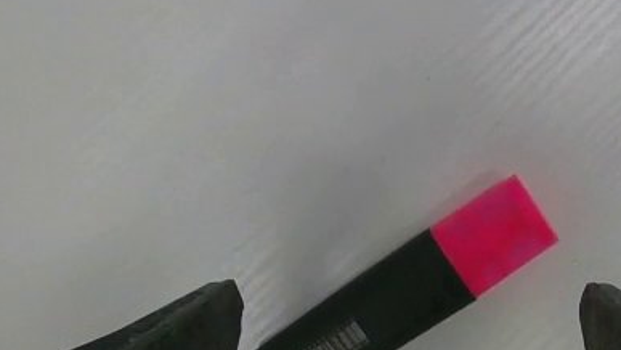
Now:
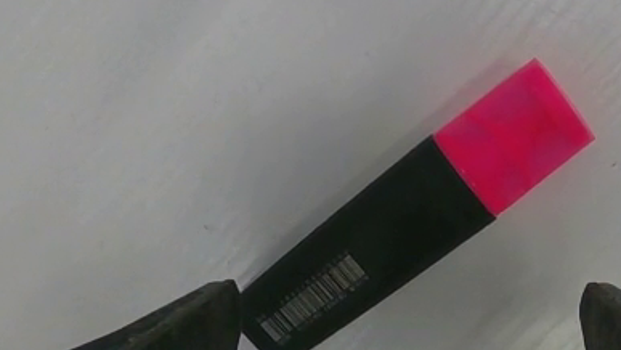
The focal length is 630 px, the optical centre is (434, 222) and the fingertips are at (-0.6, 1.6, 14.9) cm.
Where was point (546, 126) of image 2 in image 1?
[521, 227]
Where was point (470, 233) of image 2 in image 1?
[455, 310]
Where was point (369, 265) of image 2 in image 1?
[371, 331]
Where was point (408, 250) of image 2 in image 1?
[403, 320]
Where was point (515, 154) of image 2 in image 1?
[495, 249]
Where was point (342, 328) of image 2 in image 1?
out of view
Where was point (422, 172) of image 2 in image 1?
[419, 258]
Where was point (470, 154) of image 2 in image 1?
[459, 246]
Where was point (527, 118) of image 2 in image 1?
[506, 219]
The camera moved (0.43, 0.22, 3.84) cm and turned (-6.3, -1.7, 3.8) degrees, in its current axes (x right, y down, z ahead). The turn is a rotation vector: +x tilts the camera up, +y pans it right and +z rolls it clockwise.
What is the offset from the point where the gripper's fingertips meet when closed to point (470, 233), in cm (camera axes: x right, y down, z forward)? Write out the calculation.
Same point in image 1: (455, 310)
Lens distortion: small
With the camera's turn undone = (455, 310) rotated by (6.3, 1.7, -3.8) degrees = (477, 238)
Parallax in x = 477 - 470 = 7 px, too small to triangulate
Estimated depth ≈ 16.2 cm
Right of the camera = (x - centre x) * depth / focal length = (470 - 434) * 16.2 / 630 = 0.9 cm
Down from the camera = (y - centre y) * depth / focal length = (233 - 222) * 16.2 / 630 = 0.3 cm
Offset = (right, down, depth) - fingertips = (0.9, 0.3, 16.2) - (-0.6, 1.6, 14.9) = (1.5, -1.3, 1.3) cm
Would the fingertips close on that exact spot? no
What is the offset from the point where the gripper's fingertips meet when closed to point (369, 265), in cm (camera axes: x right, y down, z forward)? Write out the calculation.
Same point in image 1: (371, 331)
Lens distortion: small
With the camera's turn undone = (371, 331) rotated by (6.3, 1.7, -3.8) degrees = (395, 264)
Parallax in x = 395 - 369 = 26 px
Pixels from centre = 395 - 434 = -39 px
Depth = (focal length * move right - pixels from centre * move ahead) / parallax = (630 * 0.43 - (-39) * 3.84) / 26 = (270.9 - (-149.76)) / 26 = 420.66 / 26 = 16.2 cm
Right of the camera = (x - centre x) * depth / focal length = (369 - 434) * 16.2 / 630 = -1.7 cm
Down from the camera = (y - centre y) * depth / focal length = (265 - 222) * 16.2 / 630 = 1.1 cm
Offset = (right, down, depth) - fingertips = (-1.7, 1.1, 16.2) - (-0.6, 1.6, 14.9) = (-1.1, -0.5, 1.3) cm
Would the fingertips close on that exact spot? maybe
